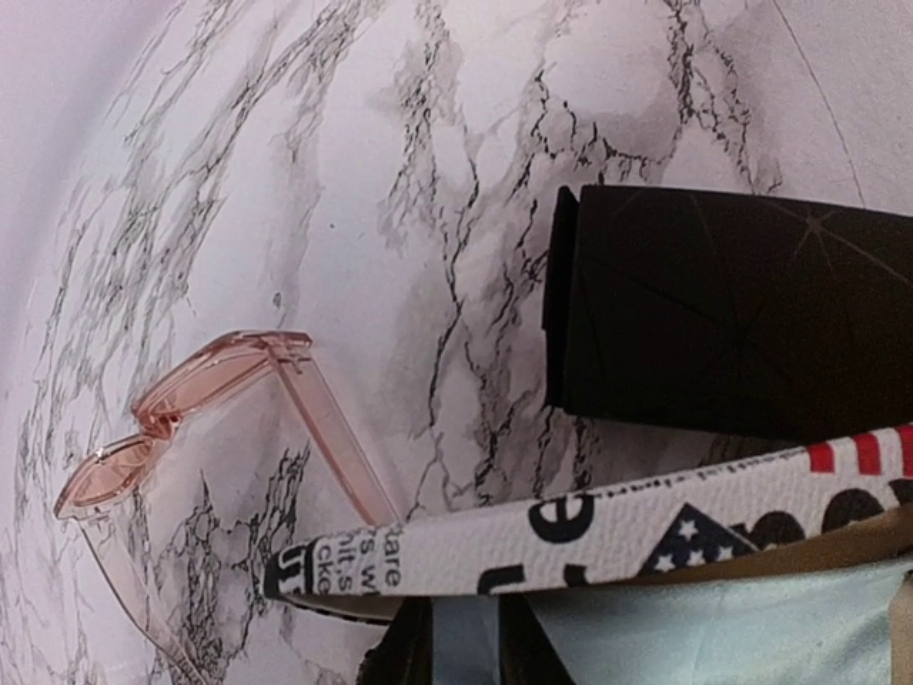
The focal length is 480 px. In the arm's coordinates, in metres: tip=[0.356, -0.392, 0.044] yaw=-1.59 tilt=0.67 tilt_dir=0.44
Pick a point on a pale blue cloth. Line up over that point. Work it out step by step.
Pale blue cloth: pixel (813, 628)
Where the gripper would land: (512, 562)
Gap right in the image ≈ 0.082 m
Gap up in the image ≈ -0.018 m
Image right, in the arm's axes = (cos(yaw), sin(yaw)) = (cos(-1.59), sin(-1.59)) = (-0.019, -1.000)
Image up, in the arm's axes = (-sin(yaw), cos(yaw)) = (1.000, -0.019)
Move = gap right × image right + gap up × image up = 0.082 × (-0.019, -1.000) + (-0.018) × (1.000, -0.019) = (-0.020, -0.082) m
New position = tip + move = (0.356, -0.392) + (-0.020, -0.082) = (0.336, -0.474) m
Distance to move = √((-0.020)² + (-0.082)²) = 0.084 m
Lined up to begin with (within 0.02 m)? 0.084 ≥ 0.02, so no
